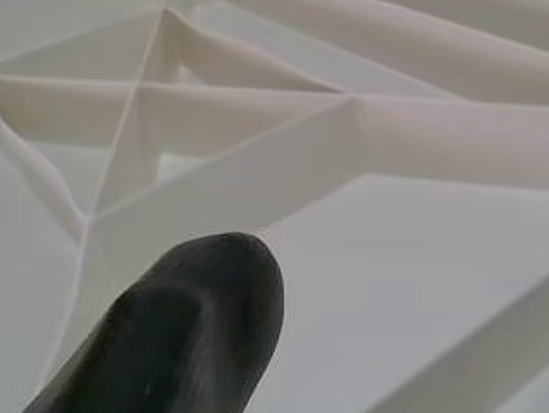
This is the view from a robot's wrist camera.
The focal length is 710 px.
camera to the spot at (212, 59) distance pls
(Unit: meters)
0.34m

Need the camera-distance difference: the spot at (279, 299) minus the spot at (194, 351). (Unit: meters)
0.03m

Estimate how far from the lens the spot at (215, 262) is. (Unit: meters)
0.09m

Checking: how far is the spot at (206, 54) from the spot at (215, 262) (meters)?
0.27m

How far into the scene is the spot at (348, 120), counting from the camera (meters)?
0.23m

the spot at (238, 406) vs the spot at (206, 54), which is further away
the spot at (206, 54)

